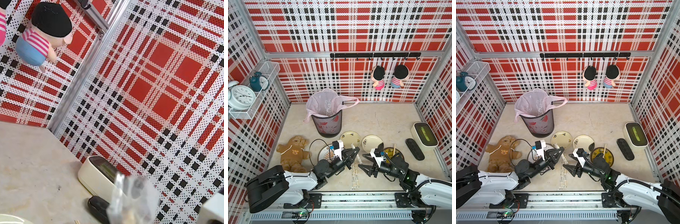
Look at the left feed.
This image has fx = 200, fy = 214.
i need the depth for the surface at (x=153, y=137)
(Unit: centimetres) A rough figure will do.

Roughly 71 centimetres.

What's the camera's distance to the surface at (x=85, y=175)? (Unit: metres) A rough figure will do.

Roughly 0.59 metres.

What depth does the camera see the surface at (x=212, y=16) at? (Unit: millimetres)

Roughly 696 millimetres.

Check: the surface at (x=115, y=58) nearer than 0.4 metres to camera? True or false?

False.

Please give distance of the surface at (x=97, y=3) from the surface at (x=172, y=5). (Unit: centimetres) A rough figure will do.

Roughly 27 centimetres.

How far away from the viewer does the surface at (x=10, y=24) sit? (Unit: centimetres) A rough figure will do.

Roughly 61 centimetres.

